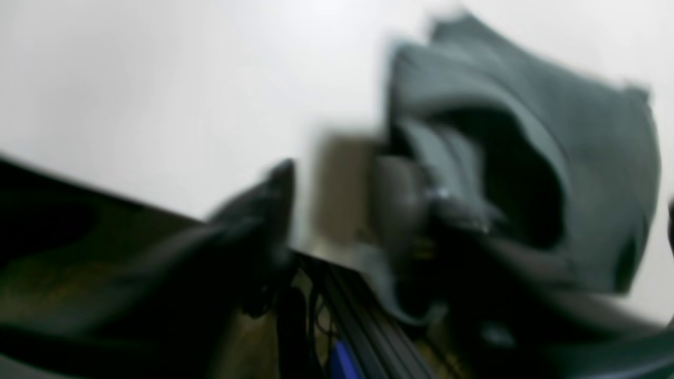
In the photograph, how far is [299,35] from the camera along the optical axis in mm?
145

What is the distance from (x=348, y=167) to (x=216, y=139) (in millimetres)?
74

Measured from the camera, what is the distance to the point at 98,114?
0.128 m

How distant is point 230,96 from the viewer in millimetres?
143

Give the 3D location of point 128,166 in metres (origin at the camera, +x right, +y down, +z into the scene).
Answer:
(-0.103, -0.013, 0.137)

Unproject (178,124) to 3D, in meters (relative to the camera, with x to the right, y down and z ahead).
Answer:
(-0.080, -0.033, 0.139)

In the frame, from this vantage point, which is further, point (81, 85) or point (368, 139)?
point (368, 139)

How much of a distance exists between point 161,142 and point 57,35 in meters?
0.055

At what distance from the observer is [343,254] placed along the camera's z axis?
0.187m

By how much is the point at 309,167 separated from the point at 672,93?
337 mm

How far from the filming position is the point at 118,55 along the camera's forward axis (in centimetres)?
12.4

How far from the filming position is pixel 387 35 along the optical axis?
0.159 m

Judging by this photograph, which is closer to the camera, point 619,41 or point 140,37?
point 140,37

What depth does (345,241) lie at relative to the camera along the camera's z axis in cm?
18.5

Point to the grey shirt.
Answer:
(553, 131)

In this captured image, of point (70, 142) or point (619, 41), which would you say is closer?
point (70, 142)

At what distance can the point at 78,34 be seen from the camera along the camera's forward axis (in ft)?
0.384

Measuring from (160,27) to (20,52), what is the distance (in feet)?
0.177
